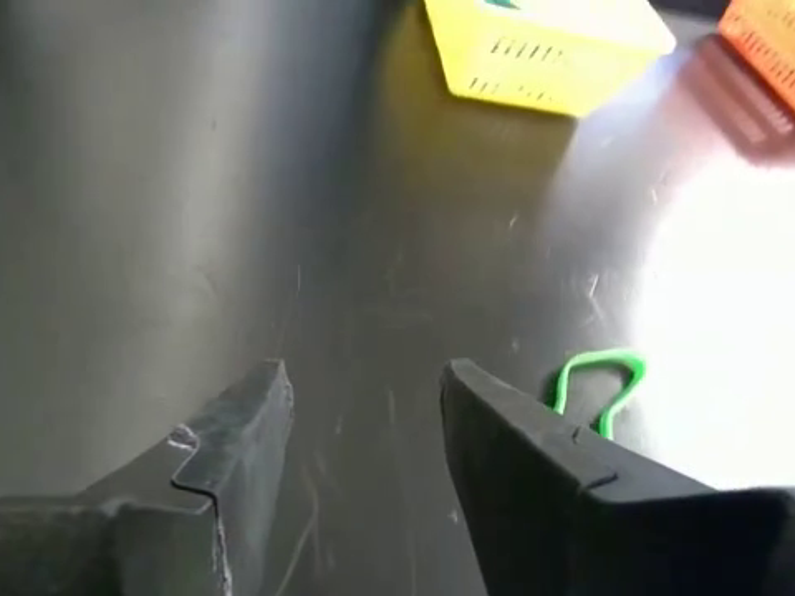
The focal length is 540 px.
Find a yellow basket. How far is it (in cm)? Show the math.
Pixel: (540, 55)
Endpoints: (441, 57), (658, 57)
Size in pixels = 658 - 441 = 217 px
True size ≈ 11.4 cm
Distance from the camera = focal length · true size / size in pixels = 540 · 11.4 / 217 = 28.4 cm
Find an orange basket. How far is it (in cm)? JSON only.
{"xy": [790, 35], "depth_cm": 39.0}
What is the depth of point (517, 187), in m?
0.279
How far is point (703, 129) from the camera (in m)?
0.359
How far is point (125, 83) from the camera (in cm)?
25.6
